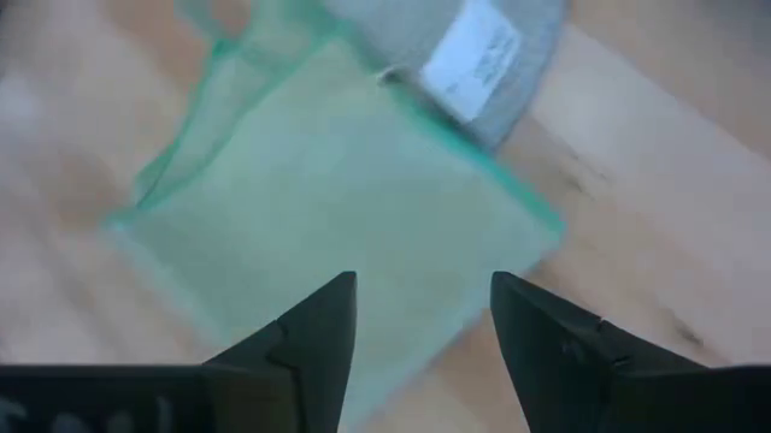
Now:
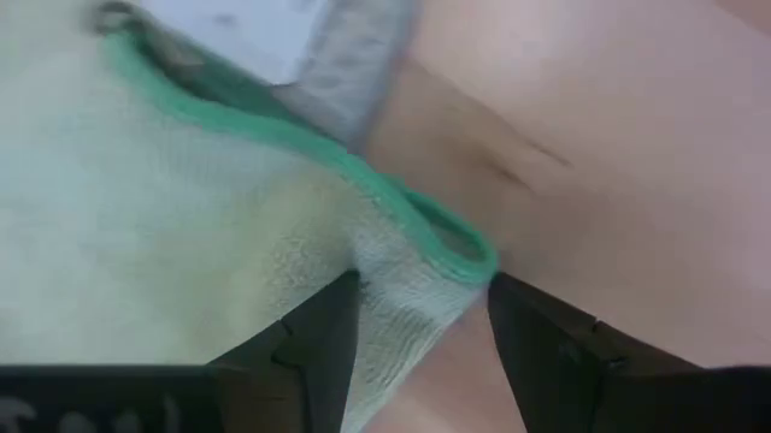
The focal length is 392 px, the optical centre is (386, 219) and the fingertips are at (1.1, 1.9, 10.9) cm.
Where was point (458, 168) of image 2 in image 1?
[545, 177]
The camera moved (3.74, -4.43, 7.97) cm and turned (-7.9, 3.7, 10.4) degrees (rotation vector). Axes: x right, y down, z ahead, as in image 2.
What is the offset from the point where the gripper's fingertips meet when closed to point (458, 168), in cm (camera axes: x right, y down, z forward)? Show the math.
Same point in image 1: (545, 177)
Lens distortion: small
Without the rotation = (545, 177) rotated by (7.9, -3.7, -10.4) degrees = (505, 97)
Shift in y = 97 - 168 = -71 px
Pixels from centre = 97 - 219 = -122 px
Depth = (focal length * move down - pixels from centre * move ahead) / shift = (392 * (-4.43) - (-122) * 7.97) / (-71) = (-1736.56 - (-972.34)) / (-71) = -764.22 / (-71) = 10.8 cm
Right of the camera = (x - centre x) * depth / focal length = (458 - 386) * 10.8 / 392 = 2.0 cm
Down from the camera = (y - centre y) * depth / focal length = (168 - 219) * 10.8 / 392 = -1.4 cm
From the fingertips = (right, down, depth) - fingertips = (2.0, -1.4, 10.8) - (1.1, 1.9, 10.9) = (0.9, -3.3, -0.1) cm
Between the fingers? no
